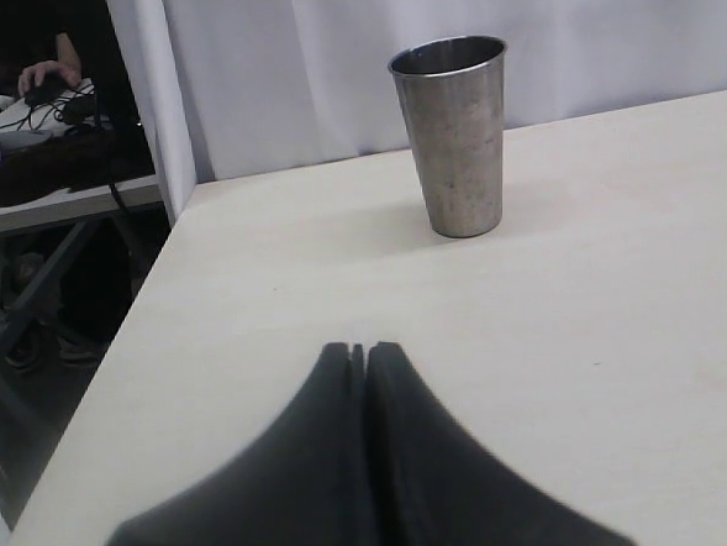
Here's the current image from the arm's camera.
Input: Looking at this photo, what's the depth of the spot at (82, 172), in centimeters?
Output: That's 81.3 centimeters.
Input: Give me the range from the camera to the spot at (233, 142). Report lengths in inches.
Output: Its depth is about 27.0 inches.
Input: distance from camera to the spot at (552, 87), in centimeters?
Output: Around 64.7 centimeters.
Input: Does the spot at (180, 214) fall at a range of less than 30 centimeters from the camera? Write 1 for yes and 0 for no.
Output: 0
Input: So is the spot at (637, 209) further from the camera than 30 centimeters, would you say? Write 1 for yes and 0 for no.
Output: 1
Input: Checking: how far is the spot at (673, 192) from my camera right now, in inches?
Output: Maybe 19.6 inches.
